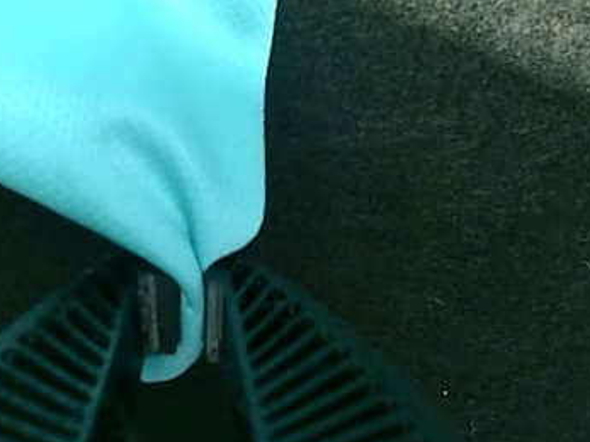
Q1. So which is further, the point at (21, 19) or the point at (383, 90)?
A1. the point at (383, 90)

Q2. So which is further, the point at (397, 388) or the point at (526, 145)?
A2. the point at (526, 145)

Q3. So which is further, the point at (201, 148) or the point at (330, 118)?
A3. the point at (330, 118)

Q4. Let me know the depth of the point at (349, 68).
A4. 15.0 cm

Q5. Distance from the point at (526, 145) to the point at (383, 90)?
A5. 3.2 cm

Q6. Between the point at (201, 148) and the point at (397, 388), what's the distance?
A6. 5.4 cm

